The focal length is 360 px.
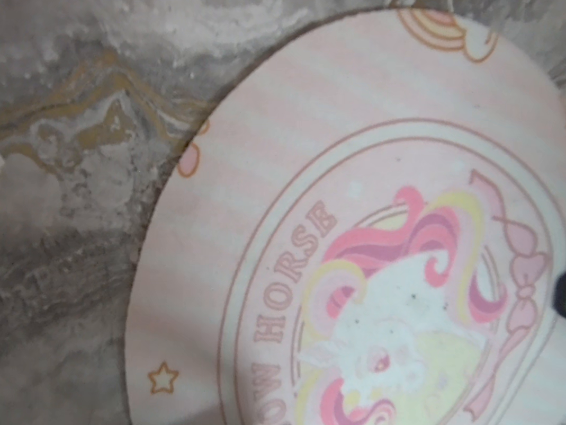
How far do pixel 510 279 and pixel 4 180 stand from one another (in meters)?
0.154

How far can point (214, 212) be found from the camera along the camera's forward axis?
0.288ft

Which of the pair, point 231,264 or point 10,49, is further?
point 231,264

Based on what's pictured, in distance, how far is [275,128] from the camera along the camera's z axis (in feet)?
0.307

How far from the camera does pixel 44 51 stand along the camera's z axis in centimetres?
6.8

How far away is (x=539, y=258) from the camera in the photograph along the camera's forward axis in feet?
0.473

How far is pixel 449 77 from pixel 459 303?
0.066 meters

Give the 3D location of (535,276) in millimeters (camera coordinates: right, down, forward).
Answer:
(85, 22, 144)

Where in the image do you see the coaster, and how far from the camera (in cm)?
(370,303), 11.1 cm

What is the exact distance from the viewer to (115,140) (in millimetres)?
77

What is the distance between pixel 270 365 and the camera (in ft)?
0.322

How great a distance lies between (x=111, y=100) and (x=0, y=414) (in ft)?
0.240

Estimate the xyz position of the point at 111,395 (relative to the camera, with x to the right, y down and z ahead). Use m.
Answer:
(-0.043, 0.044, 0.081)

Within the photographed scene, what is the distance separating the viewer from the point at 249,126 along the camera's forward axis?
0.091 metres

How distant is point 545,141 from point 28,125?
0.157 metres

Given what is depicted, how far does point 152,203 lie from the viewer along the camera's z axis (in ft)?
0.269

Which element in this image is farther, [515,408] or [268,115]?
[515,408]

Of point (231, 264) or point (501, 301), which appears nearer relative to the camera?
point (231, 264)
